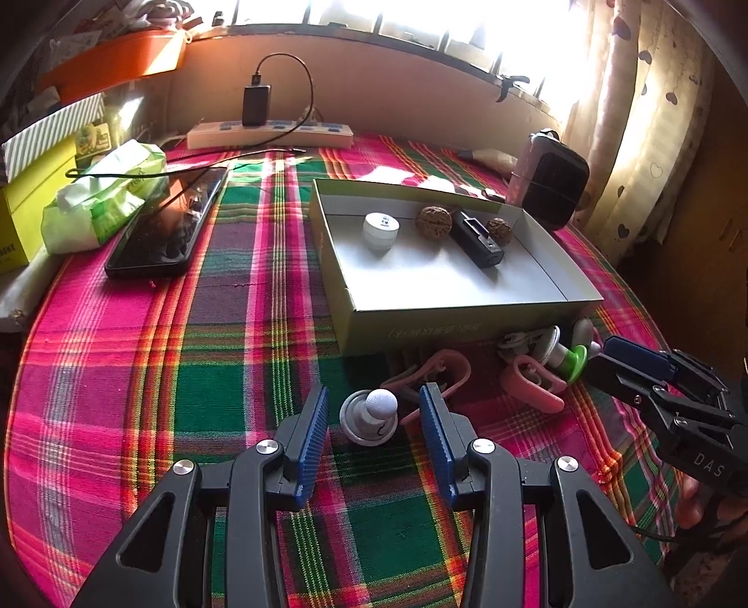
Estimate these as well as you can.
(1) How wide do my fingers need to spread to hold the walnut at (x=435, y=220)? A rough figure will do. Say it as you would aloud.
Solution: three centimetres
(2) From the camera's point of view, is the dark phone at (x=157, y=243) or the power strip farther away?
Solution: the power strip
